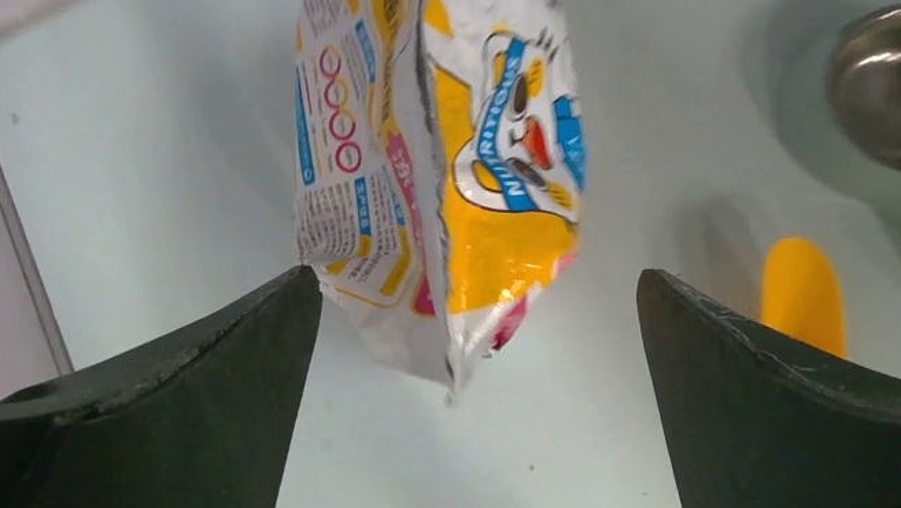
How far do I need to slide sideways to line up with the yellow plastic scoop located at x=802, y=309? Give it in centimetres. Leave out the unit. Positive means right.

23.8

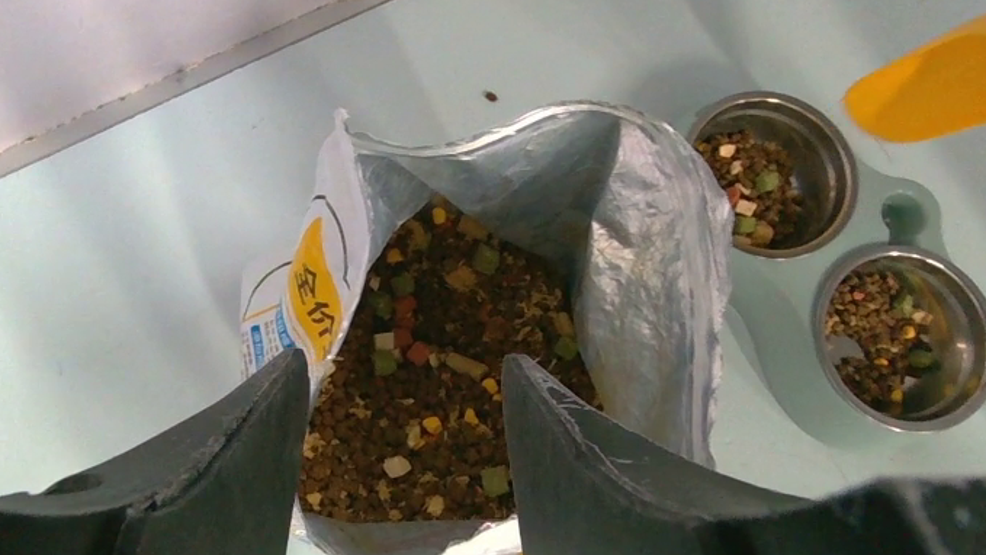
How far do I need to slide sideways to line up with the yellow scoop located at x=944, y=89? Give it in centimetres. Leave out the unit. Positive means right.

32.4

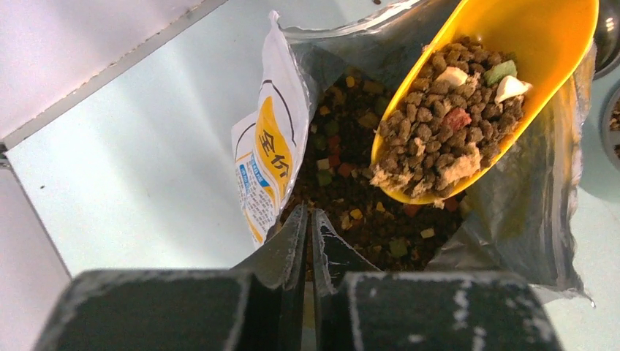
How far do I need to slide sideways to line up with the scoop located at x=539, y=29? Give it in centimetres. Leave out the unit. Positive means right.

11.0

